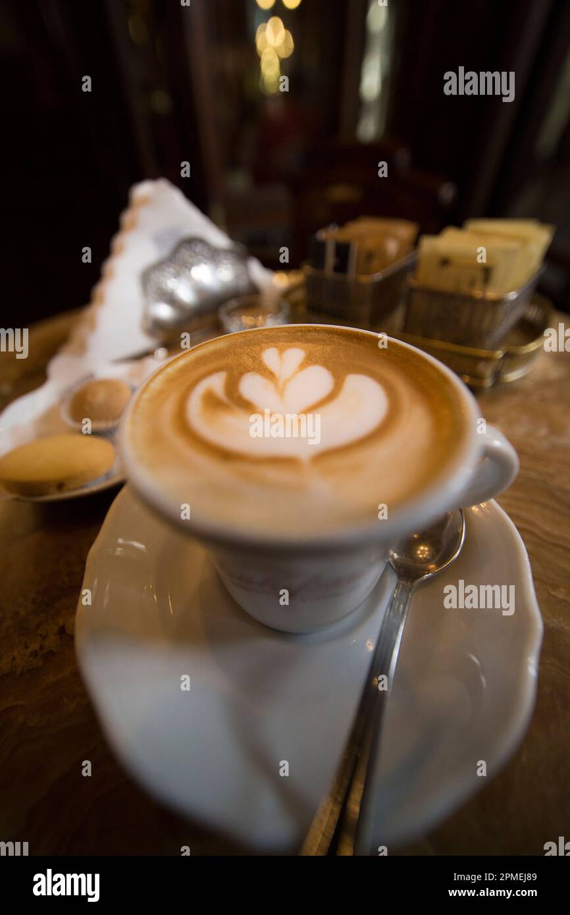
Q1. distance camera the silver teaspoon near (374, 698)
A. 72 mm
B. 146 mm
A1. B. 146 mm

Q2. Find the distance between the white saucer near (299, 682) and the camera.
A. 456 mm
B. 150 mm
C. 262 mm
D. 793 mm
A2. B. 150 mm

Q3. How long do you think the white saucer near (299, 682) is?
A. 134 mm
B. 396 mm
C. 230 mm
D. 680 mm
A3. A. 134 mm

